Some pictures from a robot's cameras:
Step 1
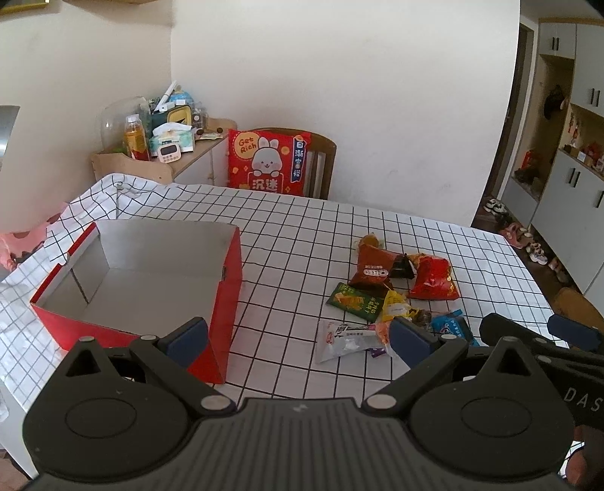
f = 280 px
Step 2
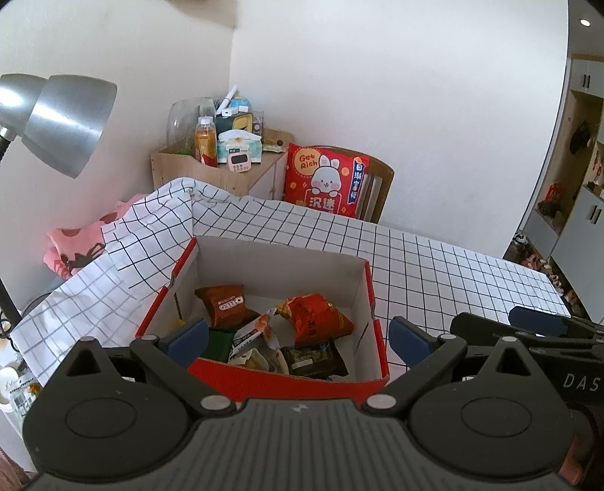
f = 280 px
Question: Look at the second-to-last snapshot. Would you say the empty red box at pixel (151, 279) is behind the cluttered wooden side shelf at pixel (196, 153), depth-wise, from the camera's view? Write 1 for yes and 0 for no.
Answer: 0

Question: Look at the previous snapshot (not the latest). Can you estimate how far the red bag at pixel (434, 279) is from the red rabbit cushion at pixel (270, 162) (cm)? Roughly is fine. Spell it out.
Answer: Eighty-eight centimetres

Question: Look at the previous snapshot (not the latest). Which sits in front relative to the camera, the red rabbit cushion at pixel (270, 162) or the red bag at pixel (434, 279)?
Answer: The red bag

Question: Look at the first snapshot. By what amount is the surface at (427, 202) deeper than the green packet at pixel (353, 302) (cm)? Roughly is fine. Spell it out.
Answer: Eighty-six centimetres

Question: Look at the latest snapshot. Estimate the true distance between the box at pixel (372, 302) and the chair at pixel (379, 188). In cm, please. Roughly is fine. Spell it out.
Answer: Ninety-four centimetres

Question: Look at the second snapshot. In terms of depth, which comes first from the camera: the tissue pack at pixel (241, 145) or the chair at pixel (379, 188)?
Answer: The tissue pack

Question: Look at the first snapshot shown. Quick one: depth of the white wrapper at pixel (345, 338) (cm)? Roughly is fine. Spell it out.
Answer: Thirty-five centimetres

